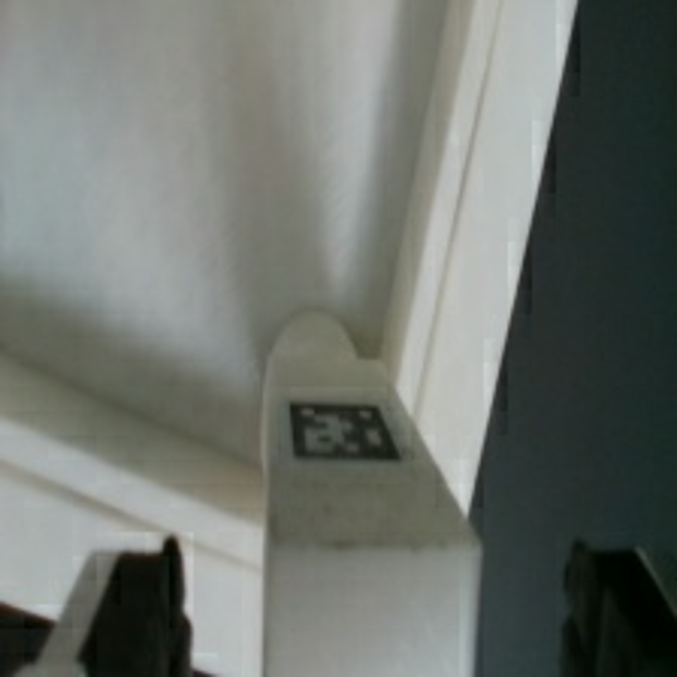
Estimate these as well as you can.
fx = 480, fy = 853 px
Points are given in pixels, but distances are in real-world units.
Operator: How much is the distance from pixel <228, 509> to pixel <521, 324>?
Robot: about 10.5 cm
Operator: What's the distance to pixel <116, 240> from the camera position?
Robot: about 14.3 cm
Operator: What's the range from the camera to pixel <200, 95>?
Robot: about 14.1 cm
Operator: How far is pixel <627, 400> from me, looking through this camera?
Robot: about 17.7 cm
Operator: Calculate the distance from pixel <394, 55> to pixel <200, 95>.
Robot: about 5.9 cm
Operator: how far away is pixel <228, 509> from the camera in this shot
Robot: about 13.2 cm
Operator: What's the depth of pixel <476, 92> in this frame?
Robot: about 12.6 cm
